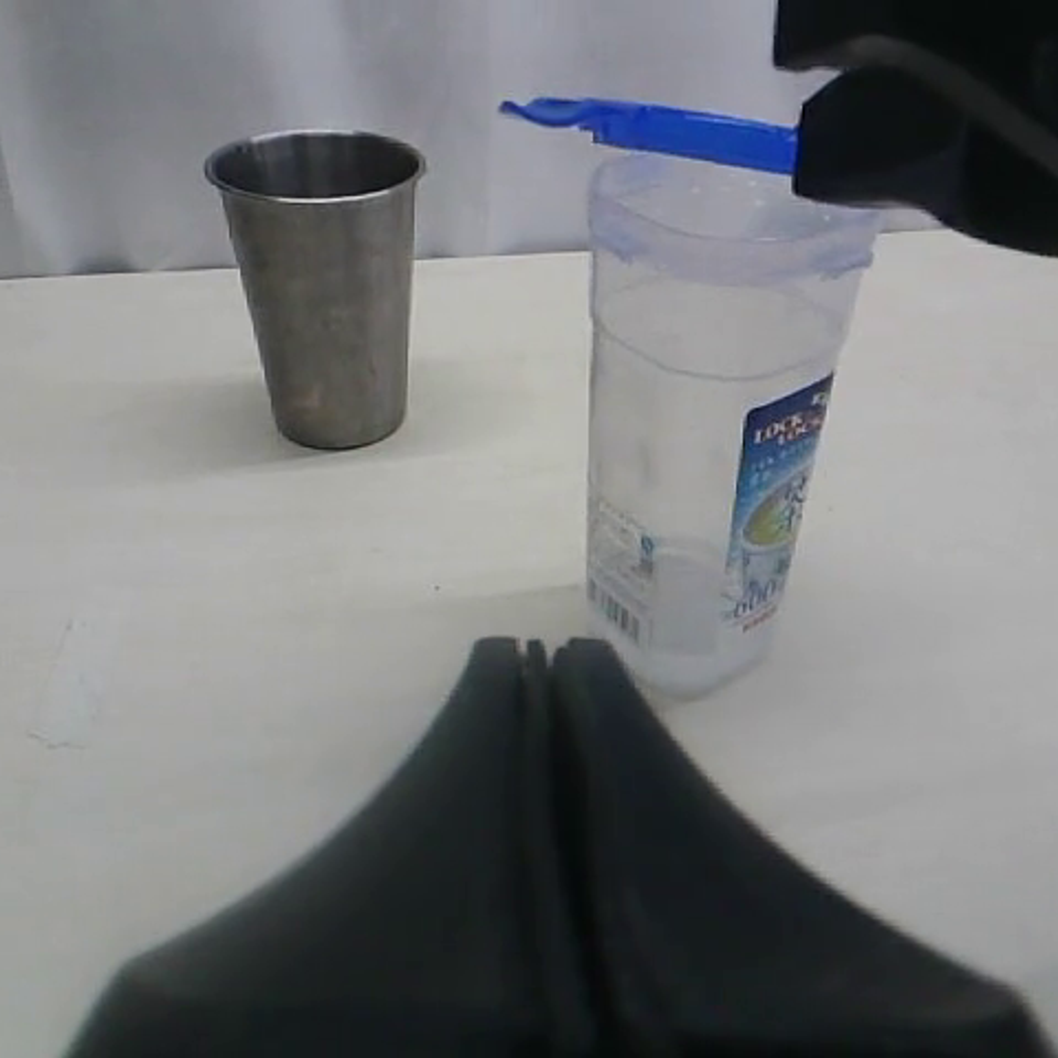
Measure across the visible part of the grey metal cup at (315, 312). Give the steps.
Real size: about 14.0 cm
Edge pixels: (315, 133), (315, 446)
Apparent size = 446 - 133 = 313 px
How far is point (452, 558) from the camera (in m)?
0.430
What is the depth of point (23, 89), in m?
0.579
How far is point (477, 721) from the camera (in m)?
0.093
